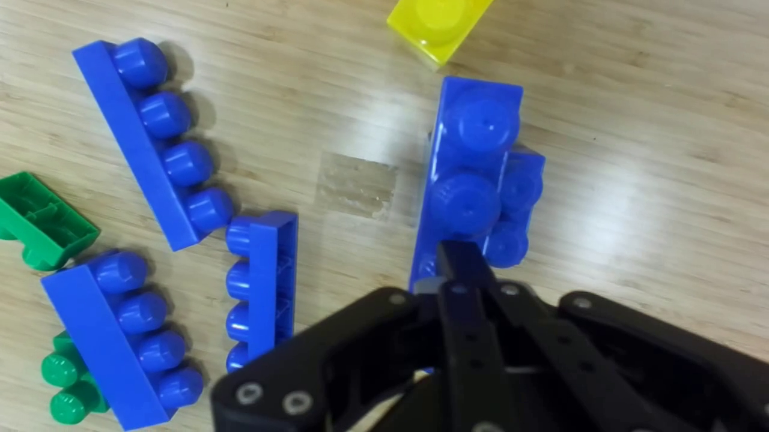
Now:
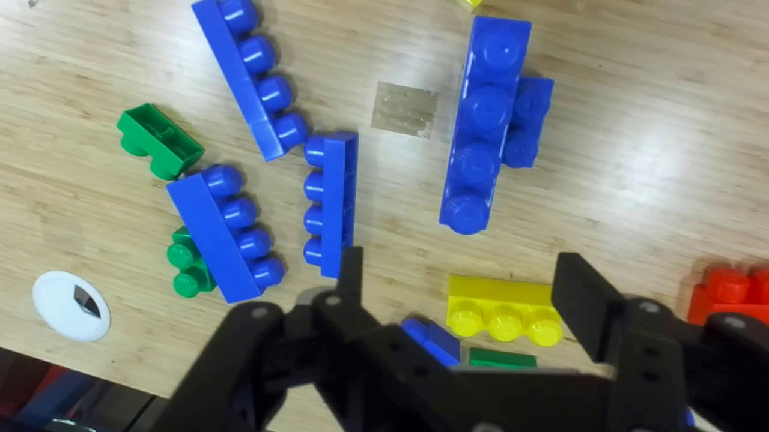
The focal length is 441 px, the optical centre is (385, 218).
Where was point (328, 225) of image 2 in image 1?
[257, 330]
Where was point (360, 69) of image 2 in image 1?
[300, 135]
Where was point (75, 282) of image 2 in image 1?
out of view
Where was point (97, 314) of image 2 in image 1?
out of view
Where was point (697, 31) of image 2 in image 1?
[709, 101]
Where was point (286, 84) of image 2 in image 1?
[205, 152]
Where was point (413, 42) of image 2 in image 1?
[365, 105]
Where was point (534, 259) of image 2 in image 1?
hidden
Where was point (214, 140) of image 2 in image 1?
[112, 219]
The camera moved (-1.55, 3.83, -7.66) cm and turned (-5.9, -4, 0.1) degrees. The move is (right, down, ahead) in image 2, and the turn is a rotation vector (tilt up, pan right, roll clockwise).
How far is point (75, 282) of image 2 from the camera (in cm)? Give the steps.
Same point in image 1: out of view, so can't triangulate
Depth by eye ~ 48.2 cm
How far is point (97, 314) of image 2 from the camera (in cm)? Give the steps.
Same point in image 1: out of view, so can't triangulate
Depth by eye ~ 49.5 cm
